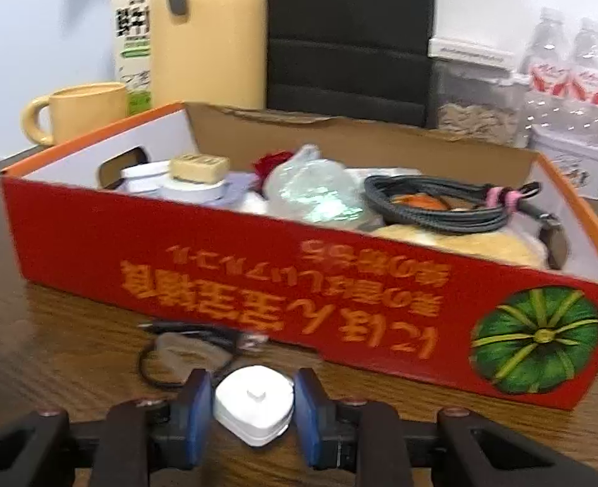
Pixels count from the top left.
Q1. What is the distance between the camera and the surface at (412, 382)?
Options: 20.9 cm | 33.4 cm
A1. 20.9 cm

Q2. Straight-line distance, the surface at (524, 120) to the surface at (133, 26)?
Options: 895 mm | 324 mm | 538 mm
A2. 538 mm

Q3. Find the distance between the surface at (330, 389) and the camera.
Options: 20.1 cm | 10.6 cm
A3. 20.1 cm

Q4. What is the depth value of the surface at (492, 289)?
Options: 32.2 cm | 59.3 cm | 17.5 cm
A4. 17.5 cm

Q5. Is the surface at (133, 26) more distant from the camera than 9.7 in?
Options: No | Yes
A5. Yes

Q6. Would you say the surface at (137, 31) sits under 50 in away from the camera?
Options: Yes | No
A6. Yes

